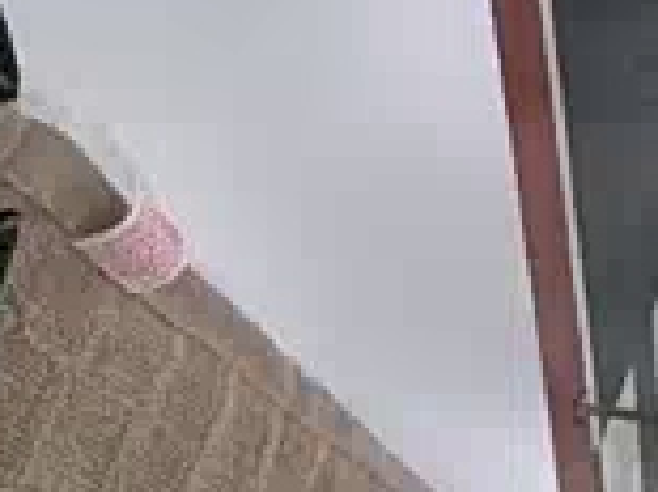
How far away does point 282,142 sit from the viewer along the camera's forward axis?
296mm

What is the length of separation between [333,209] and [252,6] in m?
0.082

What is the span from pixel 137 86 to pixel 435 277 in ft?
0.639

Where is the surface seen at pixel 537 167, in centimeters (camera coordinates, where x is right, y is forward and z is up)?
(67.7, 300.1, 26.0)

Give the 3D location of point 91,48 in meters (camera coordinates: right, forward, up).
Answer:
(-0.059, 0.224, 0.049)

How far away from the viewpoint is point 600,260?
369.9 cm

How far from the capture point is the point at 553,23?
9.968ft

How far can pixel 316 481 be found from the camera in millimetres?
333

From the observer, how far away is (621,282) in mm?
3953

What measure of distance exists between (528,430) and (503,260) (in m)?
0.107

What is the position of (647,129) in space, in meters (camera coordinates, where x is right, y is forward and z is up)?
(1.456, 4.191, 0.539)

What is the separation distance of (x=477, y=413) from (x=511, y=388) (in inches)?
1.69

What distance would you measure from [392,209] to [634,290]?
4.006 metres

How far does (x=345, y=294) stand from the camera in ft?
1.110

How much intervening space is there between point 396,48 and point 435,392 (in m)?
0.151

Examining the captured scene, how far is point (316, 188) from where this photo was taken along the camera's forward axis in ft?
1.038

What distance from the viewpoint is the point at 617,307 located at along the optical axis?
12.899ft

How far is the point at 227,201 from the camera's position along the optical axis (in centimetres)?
27.4
